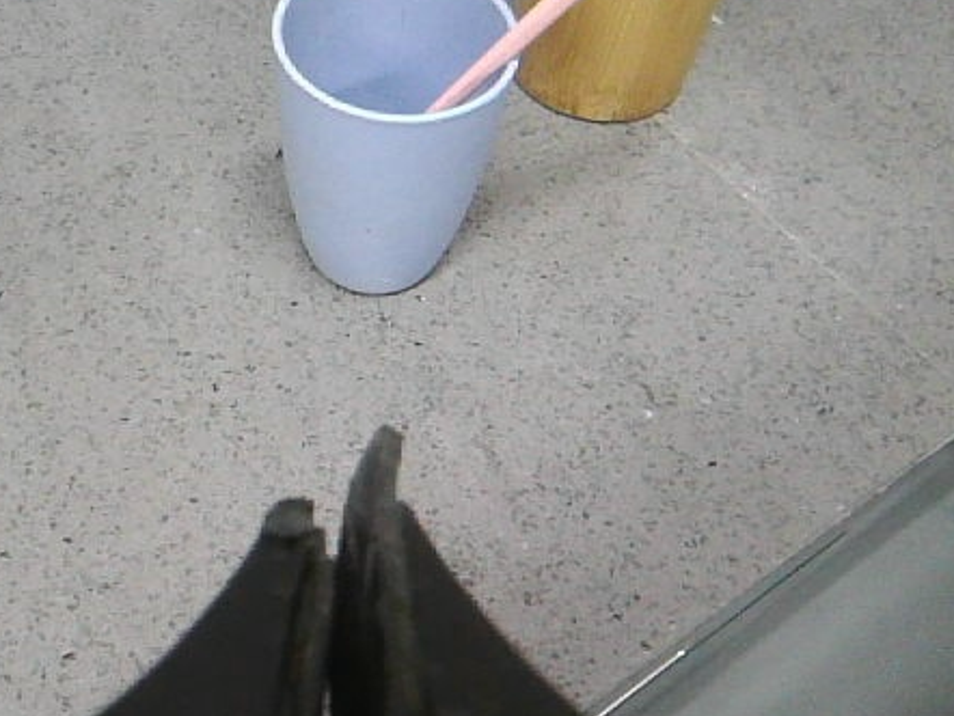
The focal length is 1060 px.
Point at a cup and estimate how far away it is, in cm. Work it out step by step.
Position in the image: (376, 31)
Edges: (283, 127), (498, 117)
Apparent size = sqrt((498 - 283)**2 + (127 - 117)**2) = 215 px
True size ~ 6.9 cm
Distance = focal length * true size / apparent size = 1060 * 6.9 / 215 = 34.0 cm
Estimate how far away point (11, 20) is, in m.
0.484
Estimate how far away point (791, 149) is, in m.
0.462
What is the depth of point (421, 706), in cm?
7.7
